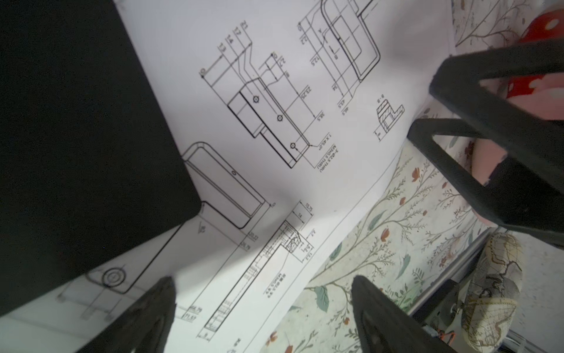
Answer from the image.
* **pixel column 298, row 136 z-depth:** 0.109 m.
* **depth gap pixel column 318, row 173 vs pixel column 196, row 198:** 0.031 m.
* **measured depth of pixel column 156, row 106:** 0.076 m.
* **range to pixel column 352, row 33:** 0.111 m.
